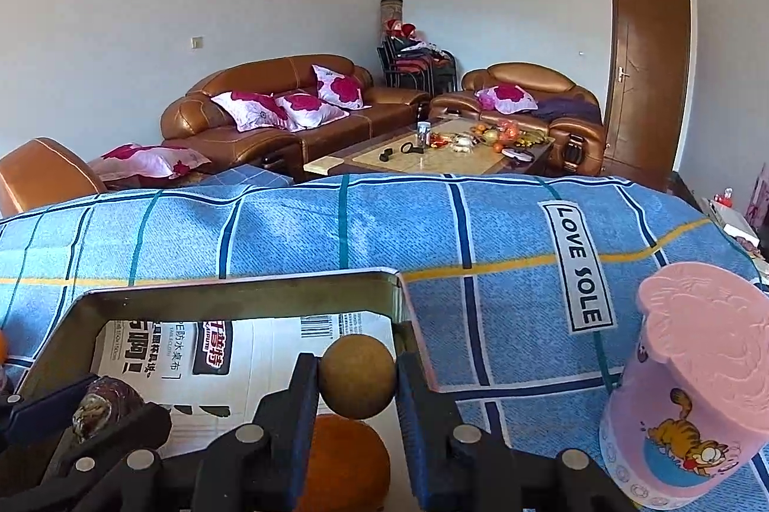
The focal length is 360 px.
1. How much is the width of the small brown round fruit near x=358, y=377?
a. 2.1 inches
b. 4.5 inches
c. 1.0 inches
c
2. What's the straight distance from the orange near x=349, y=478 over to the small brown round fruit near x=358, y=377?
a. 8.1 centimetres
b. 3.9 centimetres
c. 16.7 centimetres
b
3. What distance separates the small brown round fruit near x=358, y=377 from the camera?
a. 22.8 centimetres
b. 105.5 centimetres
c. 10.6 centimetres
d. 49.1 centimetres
c
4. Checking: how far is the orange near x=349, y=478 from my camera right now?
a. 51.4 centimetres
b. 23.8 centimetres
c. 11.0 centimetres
c
